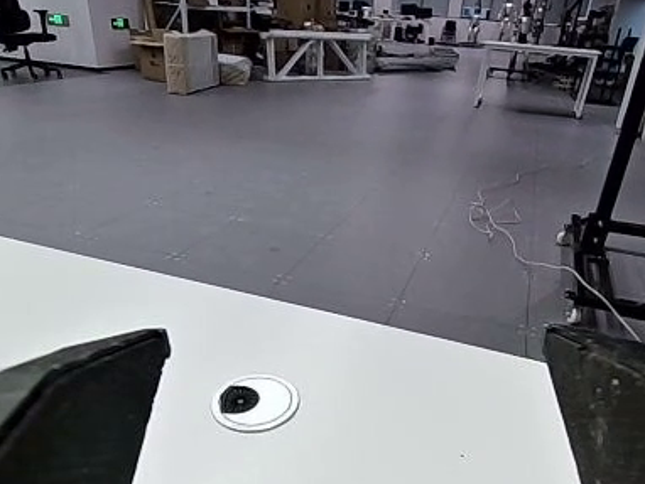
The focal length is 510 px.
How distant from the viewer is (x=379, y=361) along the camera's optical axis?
39.6cm

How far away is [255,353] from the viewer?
0.399 meters

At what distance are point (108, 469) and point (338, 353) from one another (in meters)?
0.335

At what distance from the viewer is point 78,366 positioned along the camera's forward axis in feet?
0.235

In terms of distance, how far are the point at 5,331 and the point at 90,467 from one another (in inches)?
16.13

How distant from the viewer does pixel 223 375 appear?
14.70 inches

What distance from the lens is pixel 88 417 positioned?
7.2 cm

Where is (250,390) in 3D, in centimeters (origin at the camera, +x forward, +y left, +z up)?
(35.8, 5.1, -10.7)

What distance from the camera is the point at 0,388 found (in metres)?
0.065

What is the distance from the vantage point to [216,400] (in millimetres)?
348

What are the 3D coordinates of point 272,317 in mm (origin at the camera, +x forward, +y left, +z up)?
(447, 44, -67)

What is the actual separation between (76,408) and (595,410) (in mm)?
77

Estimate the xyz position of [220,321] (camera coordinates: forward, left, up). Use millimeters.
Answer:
(441, 88, -69)

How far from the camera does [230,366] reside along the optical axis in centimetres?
38.2

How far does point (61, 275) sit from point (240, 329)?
20.0cm

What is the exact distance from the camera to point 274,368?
38.2cm
